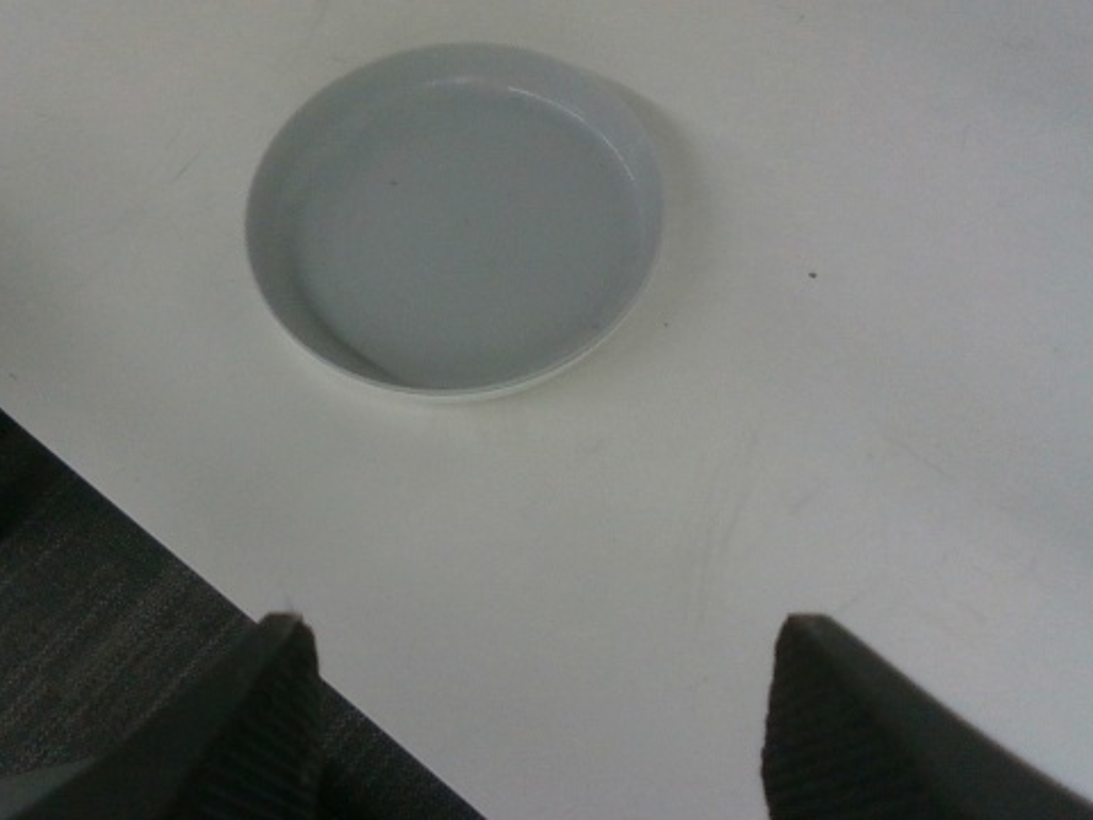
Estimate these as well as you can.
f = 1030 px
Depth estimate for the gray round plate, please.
46.5 centimetres
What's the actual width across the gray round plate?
18.0 centimetres
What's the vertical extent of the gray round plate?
2.3 centimetres
